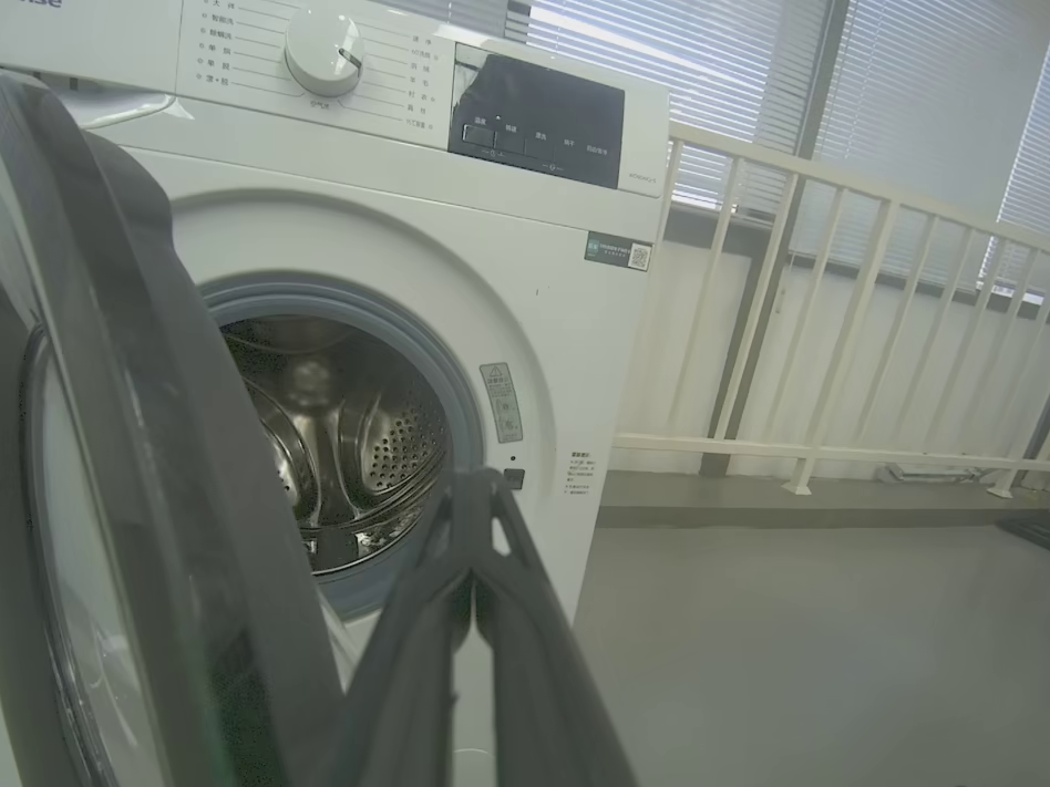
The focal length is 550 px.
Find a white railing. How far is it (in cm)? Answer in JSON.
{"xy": [1021, 391], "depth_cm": 188.7}
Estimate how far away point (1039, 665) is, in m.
1.127
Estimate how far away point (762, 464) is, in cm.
172.7
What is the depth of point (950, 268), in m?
1.604
